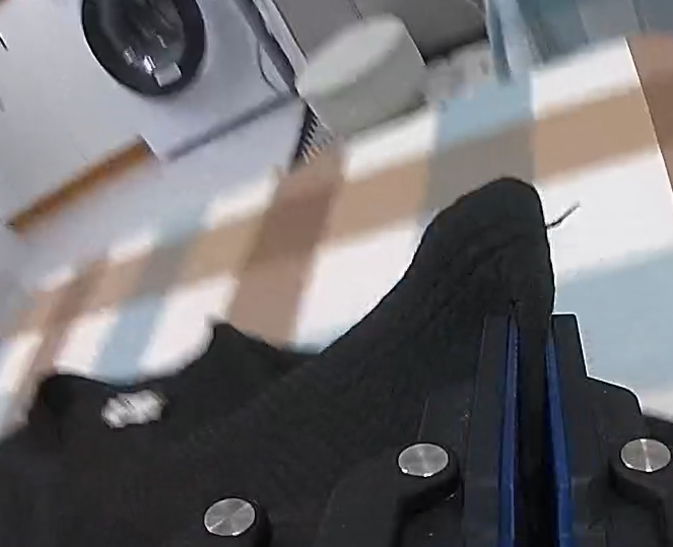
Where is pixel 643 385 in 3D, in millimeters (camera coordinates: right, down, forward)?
(109, 44, 204)

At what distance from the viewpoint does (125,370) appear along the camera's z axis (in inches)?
16.33

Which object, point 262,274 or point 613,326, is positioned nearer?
point 613,326

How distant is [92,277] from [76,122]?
6.655ft

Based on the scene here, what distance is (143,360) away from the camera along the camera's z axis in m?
0.409

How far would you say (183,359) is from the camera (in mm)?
383

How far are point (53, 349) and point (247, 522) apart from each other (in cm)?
49.5

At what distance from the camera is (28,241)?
2.496 m

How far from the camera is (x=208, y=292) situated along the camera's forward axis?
0.415 meters

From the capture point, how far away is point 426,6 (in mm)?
1491

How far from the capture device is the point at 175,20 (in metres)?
1.905

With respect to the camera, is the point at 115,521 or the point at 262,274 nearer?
the point at 115,521

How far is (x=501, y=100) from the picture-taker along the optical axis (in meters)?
0.373

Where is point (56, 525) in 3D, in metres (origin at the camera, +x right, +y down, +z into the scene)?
(-0.165, 0.141, 0.303)

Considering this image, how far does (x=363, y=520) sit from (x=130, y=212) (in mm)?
2048

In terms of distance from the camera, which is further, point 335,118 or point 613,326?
point 335,118

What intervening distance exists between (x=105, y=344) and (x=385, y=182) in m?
0.251
